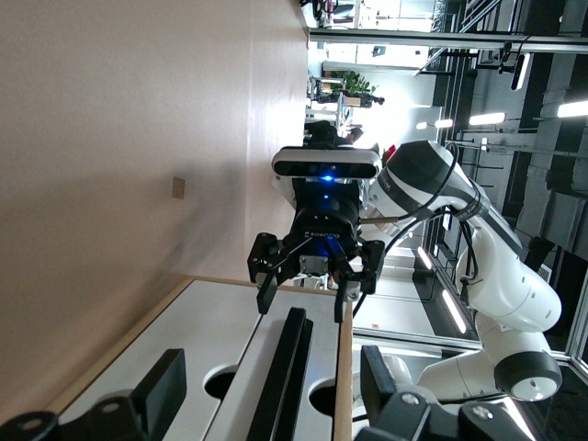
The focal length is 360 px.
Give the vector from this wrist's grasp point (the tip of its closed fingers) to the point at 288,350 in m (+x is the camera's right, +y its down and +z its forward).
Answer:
(0.003, 0.039, 0.121)

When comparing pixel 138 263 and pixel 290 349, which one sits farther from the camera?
pixel 138 263

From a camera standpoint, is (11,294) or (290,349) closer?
(11,294)

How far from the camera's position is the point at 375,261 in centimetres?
36.6

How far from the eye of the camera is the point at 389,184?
21.51 inches

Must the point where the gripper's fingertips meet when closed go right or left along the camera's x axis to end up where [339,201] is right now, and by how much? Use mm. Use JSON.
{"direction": "right", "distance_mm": 57}

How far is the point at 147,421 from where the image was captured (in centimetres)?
11.5

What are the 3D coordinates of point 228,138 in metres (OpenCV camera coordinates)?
(-0.107, -0.135, 0.556)

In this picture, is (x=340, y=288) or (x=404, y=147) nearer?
(x=340, y=288)

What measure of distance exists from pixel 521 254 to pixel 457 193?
0.186 meters

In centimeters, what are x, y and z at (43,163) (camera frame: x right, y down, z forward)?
(-15.9, -3.8, 22.1)

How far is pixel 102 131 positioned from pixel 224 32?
0.305 meters

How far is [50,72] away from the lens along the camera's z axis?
22.0 centimetres

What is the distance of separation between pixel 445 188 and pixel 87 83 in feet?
1.513

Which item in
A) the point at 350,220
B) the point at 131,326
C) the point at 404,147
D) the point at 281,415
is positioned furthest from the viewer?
the point at 404,147

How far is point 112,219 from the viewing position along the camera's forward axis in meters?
0.293

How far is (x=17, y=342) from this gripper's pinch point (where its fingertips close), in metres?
0.167

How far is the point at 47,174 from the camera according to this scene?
22.5 centimetres

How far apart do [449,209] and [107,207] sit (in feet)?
1.599

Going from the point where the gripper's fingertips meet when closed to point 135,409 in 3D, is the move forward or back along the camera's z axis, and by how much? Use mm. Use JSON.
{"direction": "back", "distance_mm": 52}

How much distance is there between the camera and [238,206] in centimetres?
64.8

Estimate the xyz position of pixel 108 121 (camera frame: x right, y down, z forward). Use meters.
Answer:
(-0.147, -0.081, 0.277)

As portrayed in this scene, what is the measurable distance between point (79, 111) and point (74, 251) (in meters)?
0.099

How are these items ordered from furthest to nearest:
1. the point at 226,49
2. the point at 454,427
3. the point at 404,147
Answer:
the point at 404,147, the point at 226,49, the point at 454,427

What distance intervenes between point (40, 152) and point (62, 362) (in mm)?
148

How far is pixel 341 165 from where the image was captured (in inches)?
14.22

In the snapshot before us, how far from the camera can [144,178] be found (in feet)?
1.096
